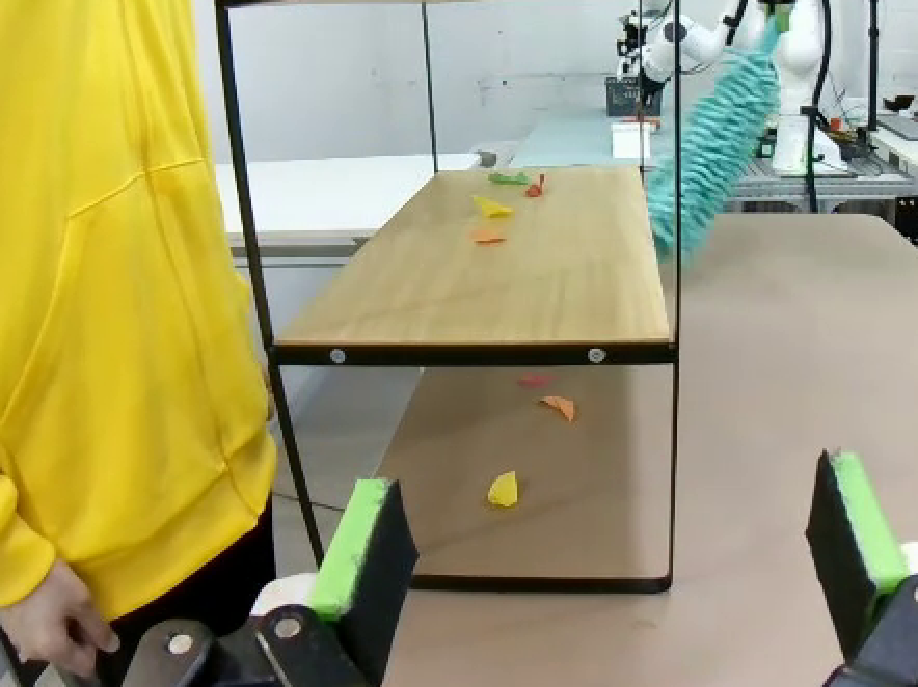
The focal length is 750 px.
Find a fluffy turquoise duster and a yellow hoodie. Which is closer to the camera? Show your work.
Fluffy turquoise duster: at (725, 127), depth ≈ 80.6 cm
Yellow hoodie: at (75, 401), depth ≈ 40.6 cm
Compare the depths: 40.6 < 80.6
Closer: yellow hoodie
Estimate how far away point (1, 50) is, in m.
0.32
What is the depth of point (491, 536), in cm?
45.7
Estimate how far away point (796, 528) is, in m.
0.44
